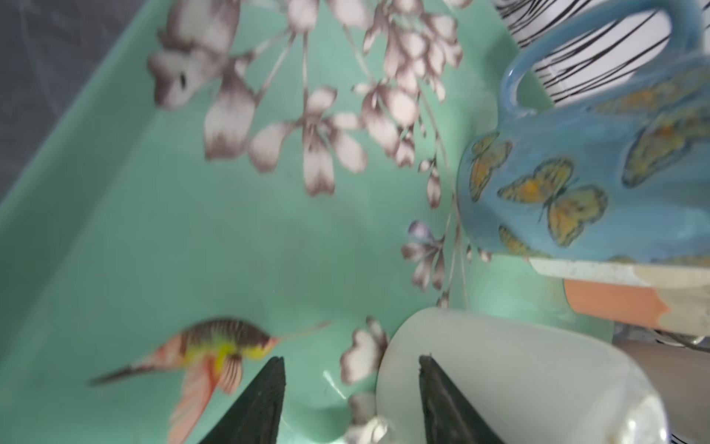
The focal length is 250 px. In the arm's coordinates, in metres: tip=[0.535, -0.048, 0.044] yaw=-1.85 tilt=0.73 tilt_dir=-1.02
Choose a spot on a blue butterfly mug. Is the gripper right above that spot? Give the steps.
Blue butterfly mug: at (577, 185)
Going straight down, the gripper lands at: (321, 338)
Offset right in the image ≈ 0.098 m
Offset up in the image ≈ 0.068 m
Image right, in the arm's axes = (cos(yaw), sin(yaw)) = (cos(-1.85), sin(-1.85)) = (-0.276, -0.961)
Image up, in the arm's axes = (-sin(yaw), cos(yaw)) = (0.961, -0.276)
Move = offset right × image right + offset up × image up = 0.098 × (-0.276, -0.961) + 0.068 × (0.961, -0.276) = (0.038, -0.113) m
Goal = tip + move = (0.535, -0.048) + (0.038, -0.113) = (0.573, -0.161) m
Distance to move = √(0.038² + (-0.113)²) = 0.119 m
Lined up (within 0.02 m)? 0.119 ≥ 0.02, so no
